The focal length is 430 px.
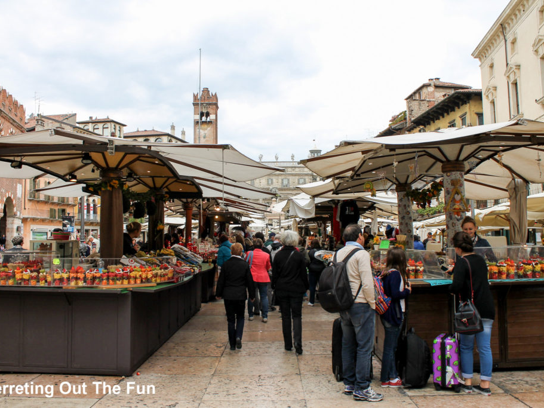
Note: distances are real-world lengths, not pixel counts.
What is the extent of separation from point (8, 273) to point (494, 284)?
569 cm

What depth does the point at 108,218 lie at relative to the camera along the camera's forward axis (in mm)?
6436

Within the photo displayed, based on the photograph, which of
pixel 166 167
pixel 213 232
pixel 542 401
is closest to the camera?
pixel 542 401

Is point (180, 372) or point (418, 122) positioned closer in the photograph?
point (180, 372)

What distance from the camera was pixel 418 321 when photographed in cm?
503

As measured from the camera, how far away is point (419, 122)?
107 feet

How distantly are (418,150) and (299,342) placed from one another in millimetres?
3410

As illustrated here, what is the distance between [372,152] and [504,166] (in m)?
3.23

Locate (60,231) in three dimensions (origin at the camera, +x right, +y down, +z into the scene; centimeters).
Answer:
(-394, 51, 782)

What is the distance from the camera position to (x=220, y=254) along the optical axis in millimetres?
8836

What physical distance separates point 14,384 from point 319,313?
18.5 ft

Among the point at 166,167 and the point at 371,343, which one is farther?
the point at 166,167

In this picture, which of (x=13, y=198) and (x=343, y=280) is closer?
(x=343, y=280)

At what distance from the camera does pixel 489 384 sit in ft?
15.1

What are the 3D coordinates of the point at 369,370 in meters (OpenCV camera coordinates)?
(1.02, 1.74, 4.49)

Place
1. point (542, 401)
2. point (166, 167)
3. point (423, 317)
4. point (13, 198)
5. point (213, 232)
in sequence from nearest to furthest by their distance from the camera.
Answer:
point (542, 401), point (423, 317), point (166, 167), point (213, 232), point (13, 198)

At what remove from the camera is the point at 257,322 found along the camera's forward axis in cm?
807

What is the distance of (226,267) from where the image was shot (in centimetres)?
619

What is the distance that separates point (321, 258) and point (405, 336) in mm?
4241

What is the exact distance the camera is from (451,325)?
508cm

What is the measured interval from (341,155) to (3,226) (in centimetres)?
3938

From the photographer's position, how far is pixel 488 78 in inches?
945

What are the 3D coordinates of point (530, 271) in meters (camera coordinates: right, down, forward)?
(3.01, 0.79, 5.04)
